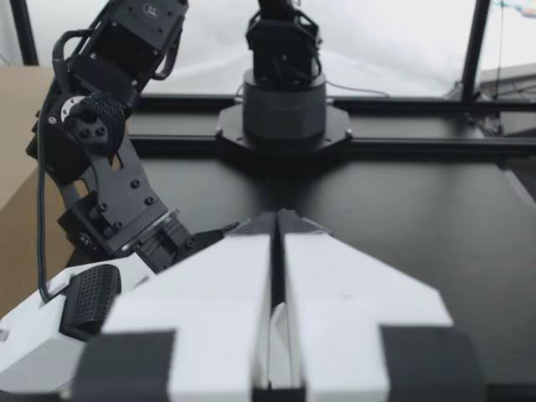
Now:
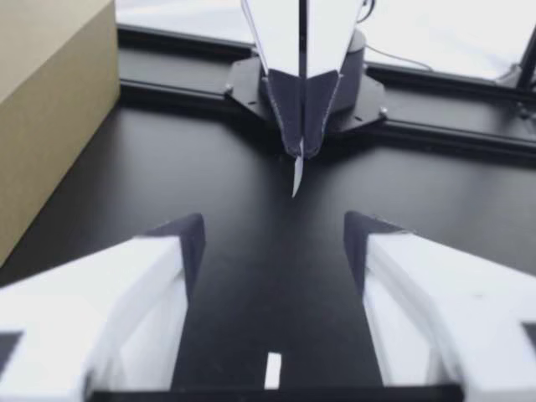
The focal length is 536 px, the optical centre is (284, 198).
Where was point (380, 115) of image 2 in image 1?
[346, 134]
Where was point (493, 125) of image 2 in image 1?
[447, 133]
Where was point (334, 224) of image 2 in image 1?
[318, 222]
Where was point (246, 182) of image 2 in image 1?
[243, 201]
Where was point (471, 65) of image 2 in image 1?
[423, 88]
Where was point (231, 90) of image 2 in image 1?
[221, 131]
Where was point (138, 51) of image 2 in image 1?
[139, 113]
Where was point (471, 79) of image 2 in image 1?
[423, 98]
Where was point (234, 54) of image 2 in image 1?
[220, 104]
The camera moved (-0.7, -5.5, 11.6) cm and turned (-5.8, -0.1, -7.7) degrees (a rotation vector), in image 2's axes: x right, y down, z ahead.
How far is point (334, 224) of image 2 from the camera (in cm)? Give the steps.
Match in image 1: (318, 222)
Lens distortion: small
Corrected for the turn = (318, 222) rotated by (5.8, 0.1, 7.7) degrees = (319, 172)
Shift in y = 172 - 224 = -52 px
Pixels from centre = 172 - 198 = -26 px
Depth = (focal length × move down - pixels from centre × move ahead) / shift = (536 × (-5.5) - (-26) × 11.6) / (-52) = (-2948 - (-301.6)) / (-52) = -2646.4 / (-52) = 50.9 cm
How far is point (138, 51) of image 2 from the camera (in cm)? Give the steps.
Match in image 1: (139, 113)
Lens distortion: small
Corrected for the turn = (139, 113) rotated by (5.8, 0.1, 7.7) degrees = (153, 37)
Shift in x = 153 - 138 = 15 px
Pixels from centre = 153 - 284 = -131 px
Depth = (focal length × move right - pixels from centre × move ahead) / shift = (536 × (-0.7) - (-131) × 11.6) / 15 = (-375.2 - (-1519.6)) / 15 = 1144.4 / 15 = 76.3 cm
